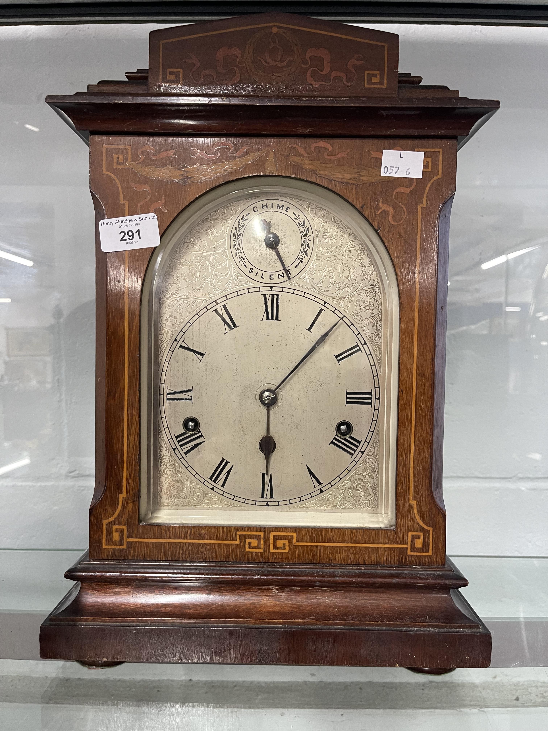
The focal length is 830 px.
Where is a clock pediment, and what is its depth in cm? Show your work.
Pixel: (273, 57)
Opposite edges: (150, 57), (396, 59)
Apparent size = sqrt((396 - 150)^2 + (59 - 57)^2) = 246 px
Actual size: about 16.1 cm
Distance from the camera = focal length * actual size / apparent size = 830 * 16.1 / 246 = 54.3 cm
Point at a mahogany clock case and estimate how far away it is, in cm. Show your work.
Pixel: (409, 220)
Opposite edges: (269, 658), (278, 18)
Apparent size = sqrt((278 - 269)^2 + (658 - 18)^2) = 640 px
Actual size: about 42.2 cm
Distance from the camera = focal length * actual size / apparent size = 830 * 42.2 / 640 = 54.7 cm
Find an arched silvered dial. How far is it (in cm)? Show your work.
Pixel: (269, 362)
Opposite edges: (269, 522), (272, 177)
Apparent size = sqrt((272 - 269)^2 + (522 - 177)^2) = 345 px
Actual size: about 23.6 cm
Distance from the camera = focal length * actual size / apparent size = 830 * 23.6 / 345 = 56.8 cm
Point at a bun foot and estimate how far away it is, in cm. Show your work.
Pixel: (432, 670)
Opposite edges: (407, 669), (455, 669)
Apparent size = 455 - 407 = 48 px
Actual size: about 3.2 cm
Distance from the camera = focal length * actual size / apparent size = 830 * 3.2 / 48 = 55.3 cm
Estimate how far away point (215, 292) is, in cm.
56.8
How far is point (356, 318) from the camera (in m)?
0.568
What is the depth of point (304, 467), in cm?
56.9
